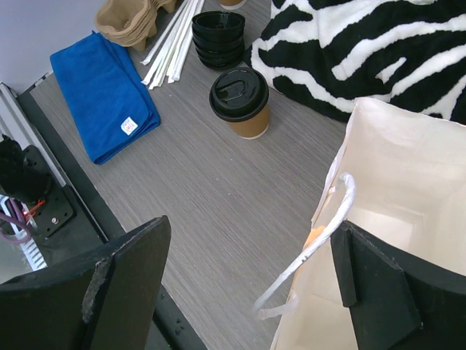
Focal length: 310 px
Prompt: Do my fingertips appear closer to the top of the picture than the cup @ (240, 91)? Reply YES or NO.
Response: NO

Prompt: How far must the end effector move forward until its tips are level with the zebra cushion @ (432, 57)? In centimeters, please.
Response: 25.1 centimeters

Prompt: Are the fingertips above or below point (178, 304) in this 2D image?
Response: Above

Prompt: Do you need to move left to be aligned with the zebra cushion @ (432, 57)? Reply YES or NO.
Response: NO

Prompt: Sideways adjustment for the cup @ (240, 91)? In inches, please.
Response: Left: 0.8 inches

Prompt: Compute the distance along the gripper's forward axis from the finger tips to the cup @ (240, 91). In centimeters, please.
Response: 30.8 centimeters

